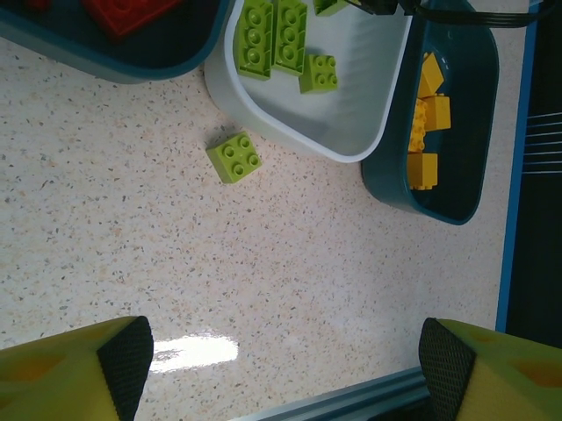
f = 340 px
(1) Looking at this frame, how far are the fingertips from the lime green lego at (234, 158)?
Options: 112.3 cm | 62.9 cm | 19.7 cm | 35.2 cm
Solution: 19.7 cm
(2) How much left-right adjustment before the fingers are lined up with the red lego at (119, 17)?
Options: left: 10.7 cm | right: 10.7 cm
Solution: left: 10.7 cm
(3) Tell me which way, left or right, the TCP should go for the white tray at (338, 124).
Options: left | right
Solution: right
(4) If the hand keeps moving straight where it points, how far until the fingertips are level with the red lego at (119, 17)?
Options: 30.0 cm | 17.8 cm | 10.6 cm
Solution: 17.8 cm
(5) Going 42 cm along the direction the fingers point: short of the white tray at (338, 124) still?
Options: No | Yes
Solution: No
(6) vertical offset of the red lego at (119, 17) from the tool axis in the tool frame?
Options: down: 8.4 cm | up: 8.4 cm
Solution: up: 8.4 cm
